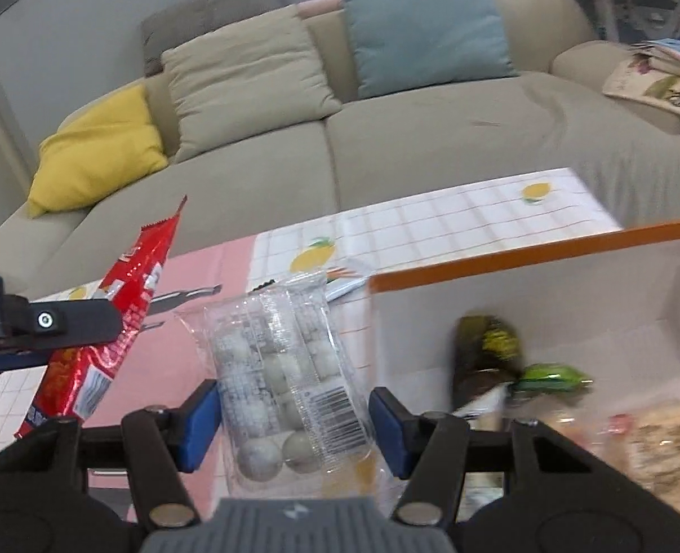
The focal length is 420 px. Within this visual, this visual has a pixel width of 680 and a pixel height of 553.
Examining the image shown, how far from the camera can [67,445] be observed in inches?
2.56

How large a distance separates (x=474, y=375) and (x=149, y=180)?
94.7cm

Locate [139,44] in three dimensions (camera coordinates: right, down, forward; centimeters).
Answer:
(-69.4, -84.7, 123.1)

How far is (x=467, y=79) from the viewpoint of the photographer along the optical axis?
39.77 inches

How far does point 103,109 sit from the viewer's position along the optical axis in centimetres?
108.8

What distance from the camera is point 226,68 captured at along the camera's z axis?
40.39 inches

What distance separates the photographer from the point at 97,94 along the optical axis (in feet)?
4.32

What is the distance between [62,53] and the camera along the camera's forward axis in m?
1.20

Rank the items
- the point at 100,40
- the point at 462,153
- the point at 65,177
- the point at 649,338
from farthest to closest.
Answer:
1. the point at 100,40
2. the point at 65,177
3. the point at 462,153
4. the point at 649,338

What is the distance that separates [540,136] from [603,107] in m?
0.26

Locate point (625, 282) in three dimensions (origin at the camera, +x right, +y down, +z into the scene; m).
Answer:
(0.240, 0.002, 0.295)

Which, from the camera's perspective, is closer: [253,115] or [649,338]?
[649,338]

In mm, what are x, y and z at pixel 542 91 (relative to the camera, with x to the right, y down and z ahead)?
(462, -414, 809)

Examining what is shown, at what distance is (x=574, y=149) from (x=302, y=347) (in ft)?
2.30

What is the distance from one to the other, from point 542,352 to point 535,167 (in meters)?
0.40

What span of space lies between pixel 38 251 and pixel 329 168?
0.75m

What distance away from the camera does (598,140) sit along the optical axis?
2.114 feet

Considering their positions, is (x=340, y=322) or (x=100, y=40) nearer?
(x=340, y=322)

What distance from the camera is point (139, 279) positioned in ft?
0.52

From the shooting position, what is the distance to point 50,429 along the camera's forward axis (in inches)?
2.69

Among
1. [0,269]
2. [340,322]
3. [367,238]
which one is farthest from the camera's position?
[0,269]

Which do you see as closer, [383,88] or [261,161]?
[261,161]

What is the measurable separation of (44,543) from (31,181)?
339.8cm
